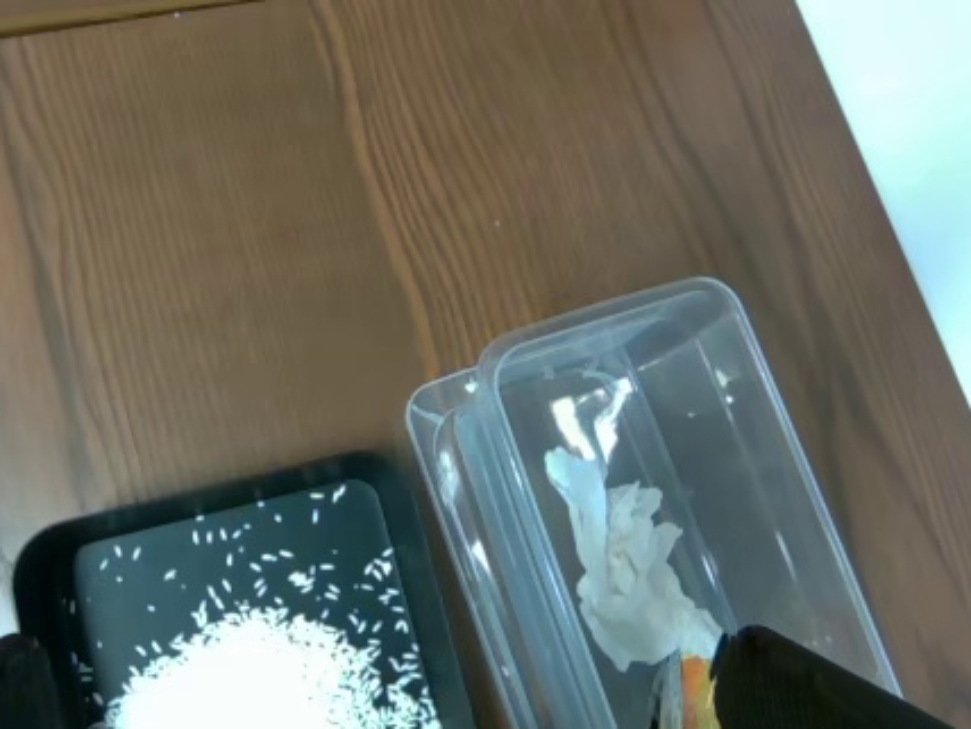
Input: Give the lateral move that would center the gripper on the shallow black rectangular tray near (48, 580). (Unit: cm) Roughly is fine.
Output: 16 centimeters to the left
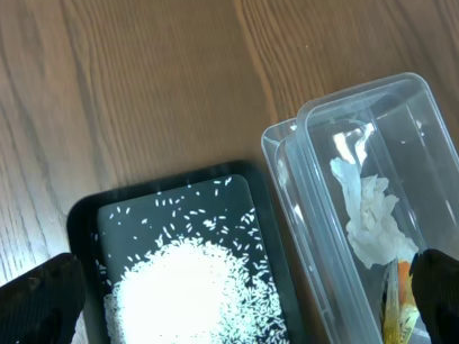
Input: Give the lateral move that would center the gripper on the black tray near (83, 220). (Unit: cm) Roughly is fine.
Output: 16 centimeters to the left
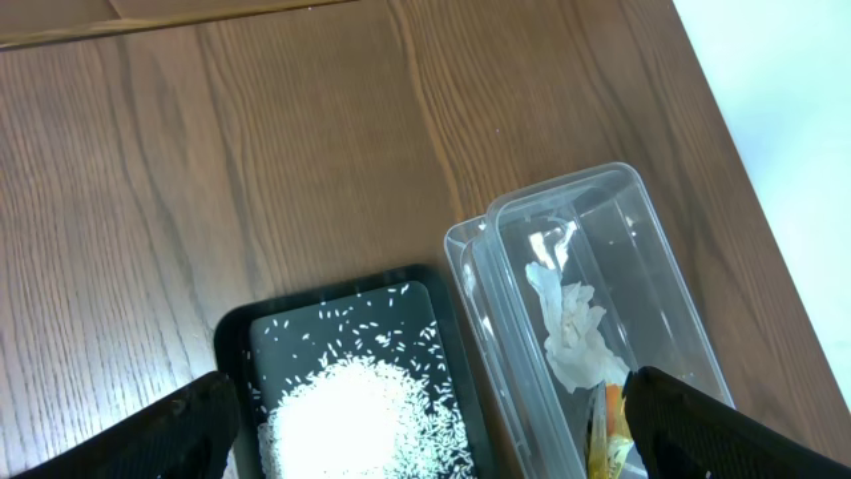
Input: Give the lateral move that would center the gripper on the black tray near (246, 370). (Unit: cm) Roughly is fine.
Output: 15 centimeters to the left
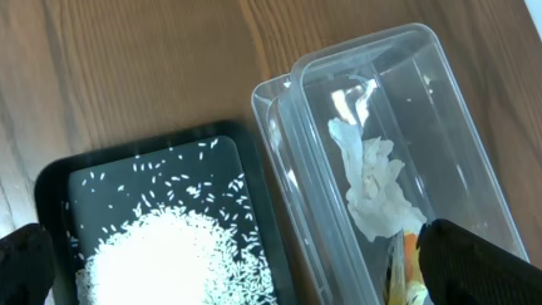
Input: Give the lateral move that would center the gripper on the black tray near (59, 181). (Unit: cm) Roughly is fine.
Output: 16 centimeters to the left
